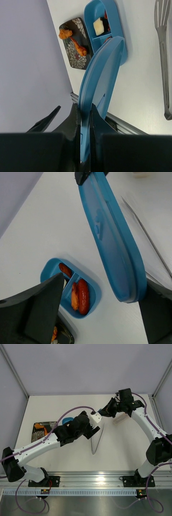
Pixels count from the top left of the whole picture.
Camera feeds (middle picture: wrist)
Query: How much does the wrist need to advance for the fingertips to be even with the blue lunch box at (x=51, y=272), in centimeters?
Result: 17.0 cm
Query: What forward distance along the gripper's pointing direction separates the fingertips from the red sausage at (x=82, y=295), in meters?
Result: 0.083 m
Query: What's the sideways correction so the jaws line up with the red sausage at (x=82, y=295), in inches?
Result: left: 1.9 in
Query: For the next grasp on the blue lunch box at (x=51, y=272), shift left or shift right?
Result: left
